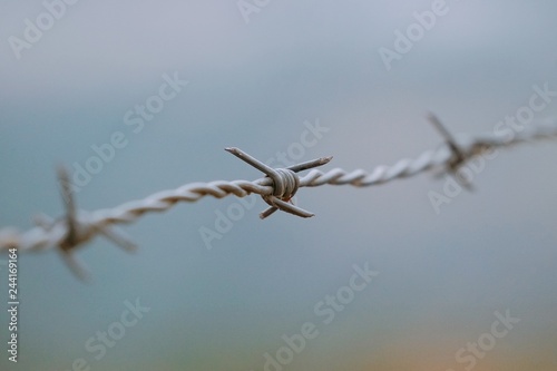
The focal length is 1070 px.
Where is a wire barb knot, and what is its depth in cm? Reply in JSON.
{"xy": [77, 228], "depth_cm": 31.1}
